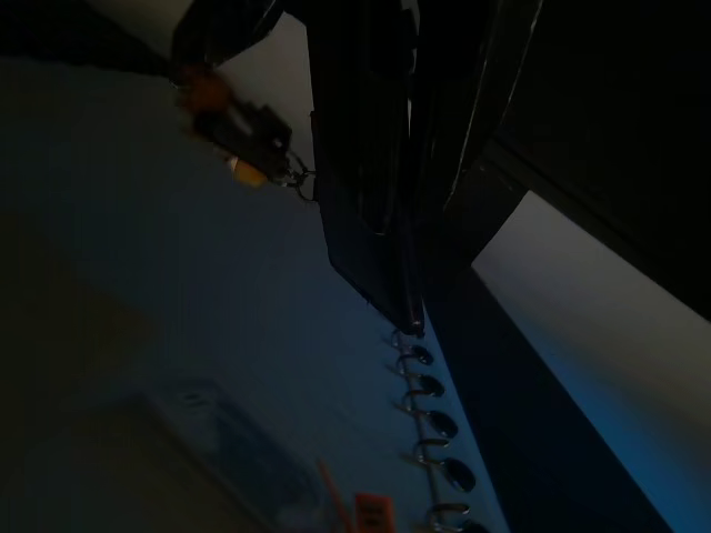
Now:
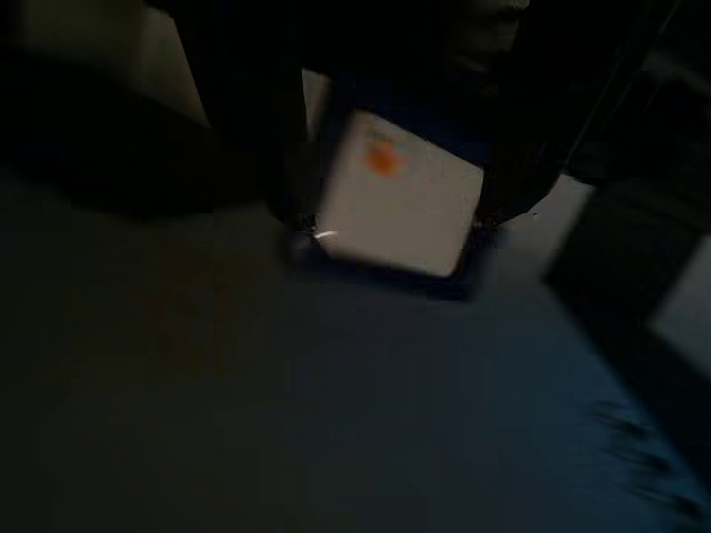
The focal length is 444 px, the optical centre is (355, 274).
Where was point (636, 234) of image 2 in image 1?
[473, 183]
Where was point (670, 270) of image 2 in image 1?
[495, 219]
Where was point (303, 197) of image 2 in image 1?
on the gripper
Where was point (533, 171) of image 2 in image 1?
on the gripper
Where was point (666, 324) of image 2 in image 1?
[484, 266]
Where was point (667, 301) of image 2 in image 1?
[488, 245]
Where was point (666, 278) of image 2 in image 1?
[490, 225]
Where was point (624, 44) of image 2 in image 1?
on the gripper
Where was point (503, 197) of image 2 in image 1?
on the gripper
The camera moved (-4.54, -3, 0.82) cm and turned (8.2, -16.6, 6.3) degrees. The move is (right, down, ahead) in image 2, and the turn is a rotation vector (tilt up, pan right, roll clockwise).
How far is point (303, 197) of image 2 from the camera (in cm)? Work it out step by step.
Same point in image 1: it moves with the camera, so can't triangulate
Estimated depth ≈ 9.4 cm
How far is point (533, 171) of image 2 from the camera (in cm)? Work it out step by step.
Same point in image 1: it moves with the camera, so can't triangulate
Estimated depth ≈ 8.4 cm
